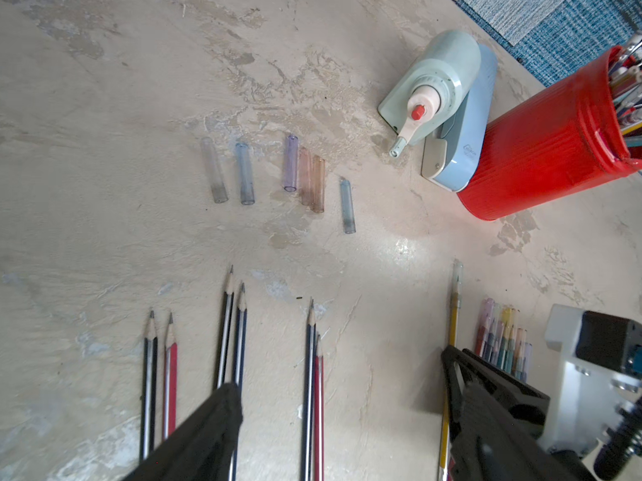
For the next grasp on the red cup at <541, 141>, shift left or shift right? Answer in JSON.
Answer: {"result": "right"}
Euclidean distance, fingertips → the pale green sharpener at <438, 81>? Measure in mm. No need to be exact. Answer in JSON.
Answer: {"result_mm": 236}
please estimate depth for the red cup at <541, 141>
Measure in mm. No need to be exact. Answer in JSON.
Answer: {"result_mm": 245}
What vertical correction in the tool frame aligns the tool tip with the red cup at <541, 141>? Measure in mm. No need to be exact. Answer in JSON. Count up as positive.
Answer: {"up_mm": 51}
